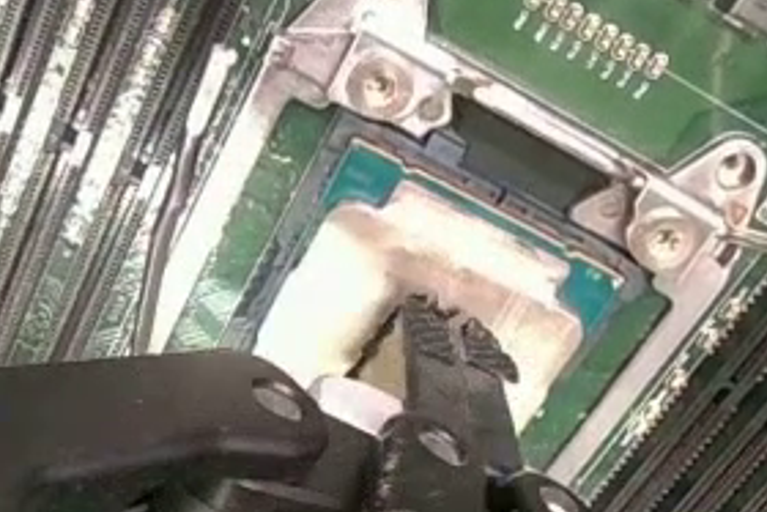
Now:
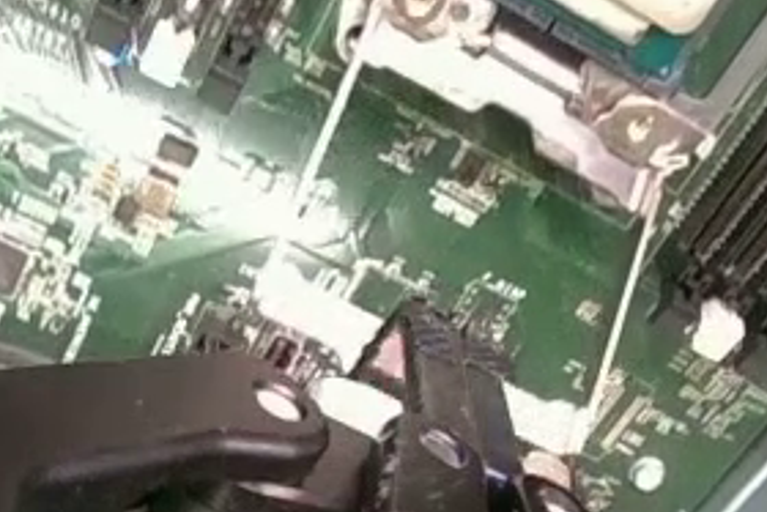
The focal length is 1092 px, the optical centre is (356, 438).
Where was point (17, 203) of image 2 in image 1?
out of view
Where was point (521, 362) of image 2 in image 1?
out of view
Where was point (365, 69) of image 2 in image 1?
hidden
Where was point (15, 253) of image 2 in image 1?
out of view
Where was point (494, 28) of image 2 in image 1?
hidden
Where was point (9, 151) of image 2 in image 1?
out of view
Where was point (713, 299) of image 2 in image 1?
out of view
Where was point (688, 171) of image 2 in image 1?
out of view
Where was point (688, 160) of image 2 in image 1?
out of view
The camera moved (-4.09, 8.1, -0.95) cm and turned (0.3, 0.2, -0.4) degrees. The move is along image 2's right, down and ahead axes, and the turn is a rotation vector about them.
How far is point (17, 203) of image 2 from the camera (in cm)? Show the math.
Match in image 1: out of view, so can't triangulate
Depth ≈ 21.3 cm
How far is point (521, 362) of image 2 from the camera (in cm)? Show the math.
Match in image 1: out of view, so can't triangulate
Depth ≈ 23.2 cm
